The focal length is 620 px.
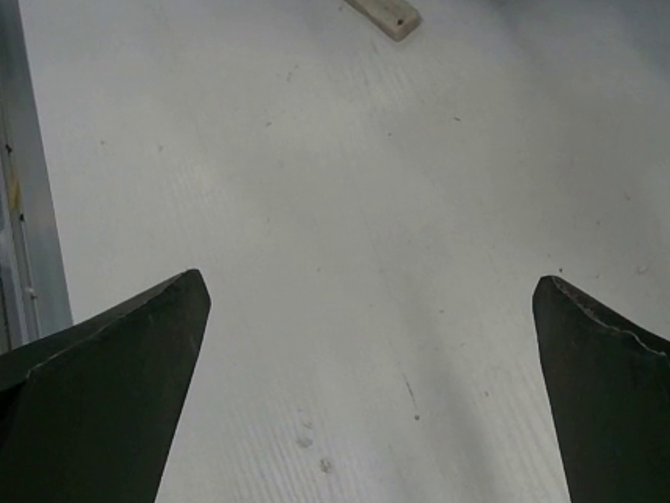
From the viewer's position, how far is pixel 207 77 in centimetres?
38.0

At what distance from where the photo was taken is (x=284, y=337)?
12.51 inches

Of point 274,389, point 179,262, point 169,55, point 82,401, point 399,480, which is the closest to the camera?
point 82,401

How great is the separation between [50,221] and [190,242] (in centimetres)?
8.8

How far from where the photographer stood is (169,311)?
13.2 centimetres

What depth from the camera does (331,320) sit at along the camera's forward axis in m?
0.316

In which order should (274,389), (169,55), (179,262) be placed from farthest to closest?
(169,55)
(179,262)
(274,389)

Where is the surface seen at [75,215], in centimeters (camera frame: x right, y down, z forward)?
(-14.8, -2.1, 36.6)

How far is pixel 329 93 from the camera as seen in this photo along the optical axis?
360mm

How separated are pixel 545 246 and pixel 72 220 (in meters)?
0.264

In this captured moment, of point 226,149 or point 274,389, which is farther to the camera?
point 226,149

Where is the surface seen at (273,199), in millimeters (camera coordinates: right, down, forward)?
(-34, -29, 344)

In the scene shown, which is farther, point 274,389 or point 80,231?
point 80,231

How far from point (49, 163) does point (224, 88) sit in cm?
11.4

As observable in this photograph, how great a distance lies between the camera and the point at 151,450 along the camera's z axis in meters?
0.124

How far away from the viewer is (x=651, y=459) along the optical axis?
0.081m

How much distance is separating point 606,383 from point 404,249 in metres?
0.223

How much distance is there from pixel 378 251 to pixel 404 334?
0.046 metres

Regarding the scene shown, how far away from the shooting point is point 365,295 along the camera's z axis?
1.039 feet

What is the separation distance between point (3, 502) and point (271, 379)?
0.235m

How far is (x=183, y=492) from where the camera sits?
303 millimetres

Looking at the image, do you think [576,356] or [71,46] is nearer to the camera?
[576,356]

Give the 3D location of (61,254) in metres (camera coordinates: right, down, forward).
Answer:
(-0.152, 0.001, 0.359)
